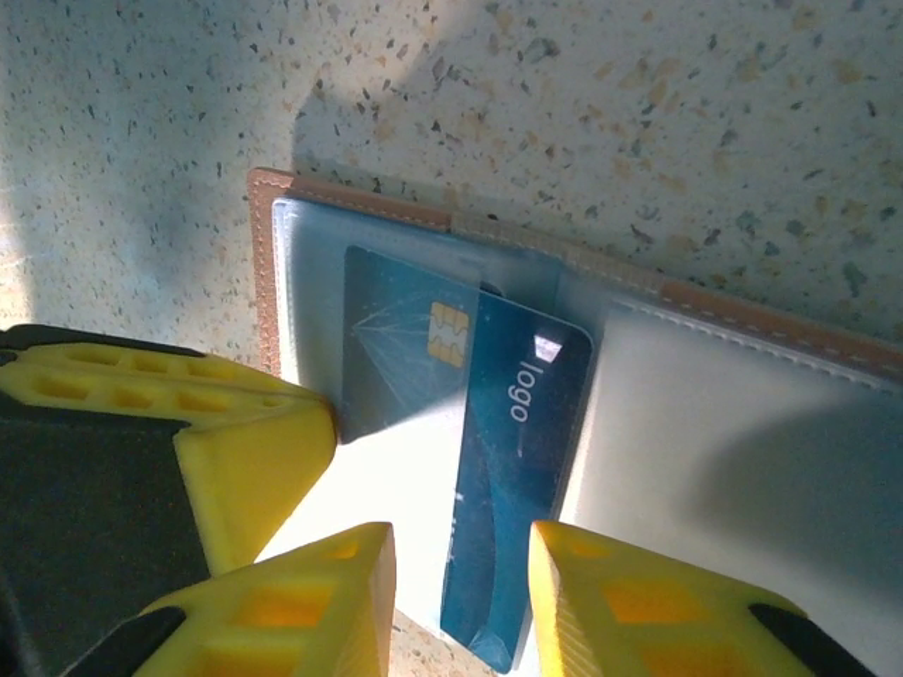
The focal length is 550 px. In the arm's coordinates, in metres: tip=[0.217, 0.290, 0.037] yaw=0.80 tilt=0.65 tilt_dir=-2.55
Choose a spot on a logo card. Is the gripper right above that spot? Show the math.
Logo card: at (515, 481)
Spot straight below the gripper: (508, 506)
Offset right in the picture ≈ 0.001 m
Offset up in the picture ≈ 0.006 m
Picture right, in the arm's axes = (cos(yaw), sin(yaw)) = (cos(0.80), sin(0.80)) = (0.697, 0.717)
Picture up, in the arm's axes = (-sin(yaw), cos(yaw)) = (-0.717, 0.697)
Move = offset right × picture right + offset up × picture up = 0.001 × (0.697, 0.717) + 0.006 × (-0.717, 0.697) = (-0.004, 0.005) m
Goal = tip + move = (0.217, 0.290) + (-0.004, 0.005) = (0.213, 0.295) m
Length of the move = √((-0.004)² + 0.005²) = 0.006 m
Lined up (within 0.02 m)? 0.006 < 0.02, so yes
